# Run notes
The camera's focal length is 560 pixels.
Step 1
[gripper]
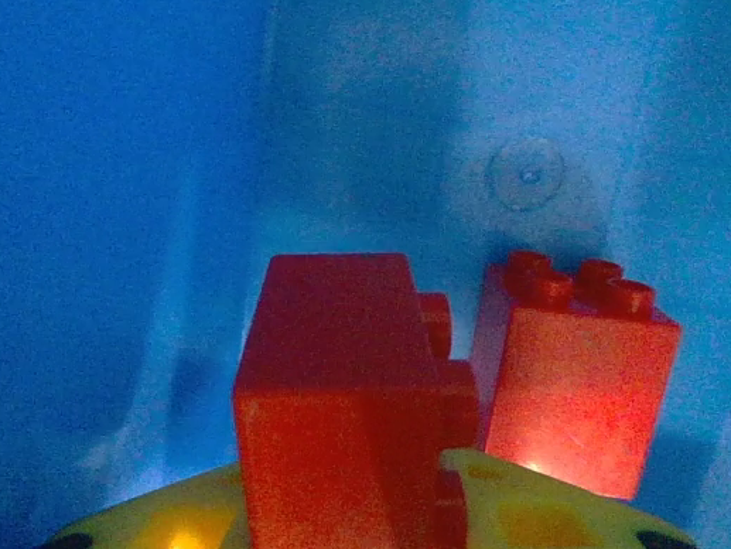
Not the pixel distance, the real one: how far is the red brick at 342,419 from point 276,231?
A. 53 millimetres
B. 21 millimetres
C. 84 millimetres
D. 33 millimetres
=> C
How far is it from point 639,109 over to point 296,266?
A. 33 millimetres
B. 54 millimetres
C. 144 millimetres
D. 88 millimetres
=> D
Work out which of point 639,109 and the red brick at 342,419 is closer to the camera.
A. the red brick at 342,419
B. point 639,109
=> A
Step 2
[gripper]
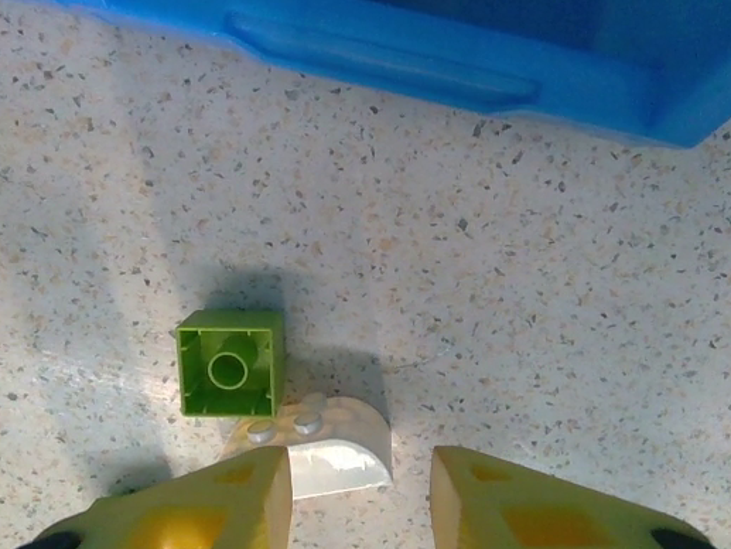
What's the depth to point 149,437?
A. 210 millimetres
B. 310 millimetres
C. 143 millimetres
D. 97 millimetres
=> A
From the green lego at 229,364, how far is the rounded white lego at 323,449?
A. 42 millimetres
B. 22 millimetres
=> A
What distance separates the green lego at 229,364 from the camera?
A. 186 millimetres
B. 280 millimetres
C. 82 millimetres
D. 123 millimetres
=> A
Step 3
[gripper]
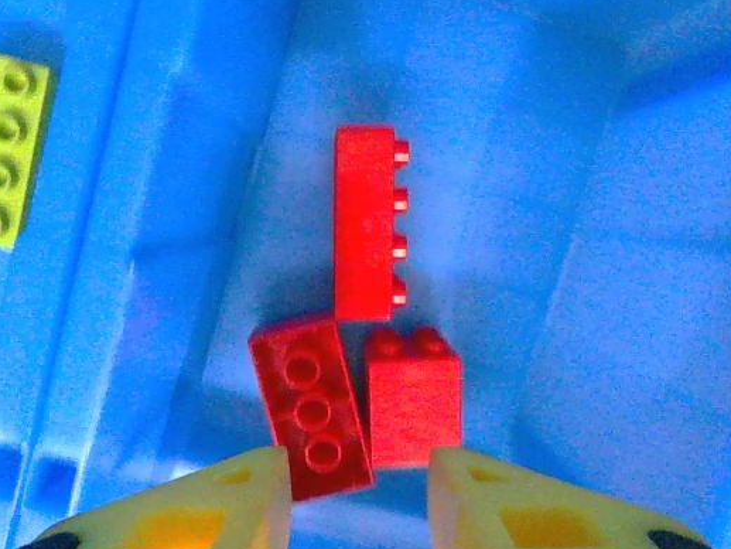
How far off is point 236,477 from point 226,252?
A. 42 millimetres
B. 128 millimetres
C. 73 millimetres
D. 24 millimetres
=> B
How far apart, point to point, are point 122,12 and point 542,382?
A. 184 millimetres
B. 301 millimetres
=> A
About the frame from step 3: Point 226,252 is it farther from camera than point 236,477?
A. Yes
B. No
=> A
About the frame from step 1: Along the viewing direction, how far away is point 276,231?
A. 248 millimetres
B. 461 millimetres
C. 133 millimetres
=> C
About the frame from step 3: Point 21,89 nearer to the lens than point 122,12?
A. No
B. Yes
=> A
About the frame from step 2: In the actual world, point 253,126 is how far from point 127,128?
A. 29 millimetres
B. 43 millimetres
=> B
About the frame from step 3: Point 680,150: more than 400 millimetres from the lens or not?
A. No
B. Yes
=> A
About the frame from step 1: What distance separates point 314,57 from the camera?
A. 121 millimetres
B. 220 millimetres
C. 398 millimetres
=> A
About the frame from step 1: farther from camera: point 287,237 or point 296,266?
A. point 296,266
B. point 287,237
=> B
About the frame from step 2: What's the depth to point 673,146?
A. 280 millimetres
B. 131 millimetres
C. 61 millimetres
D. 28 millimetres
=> B
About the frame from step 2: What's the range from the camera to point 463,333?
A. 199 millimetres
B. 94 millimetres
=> A
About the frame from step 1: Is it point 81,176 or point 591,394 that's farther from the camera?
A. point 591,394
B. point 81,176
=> A
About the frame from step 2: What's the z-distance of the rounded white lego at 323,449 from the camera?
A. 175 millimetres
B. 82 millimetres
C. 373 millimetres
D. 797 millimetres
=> A
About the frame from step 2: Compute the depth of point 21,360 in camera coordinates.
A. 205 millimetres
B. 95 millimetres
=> A
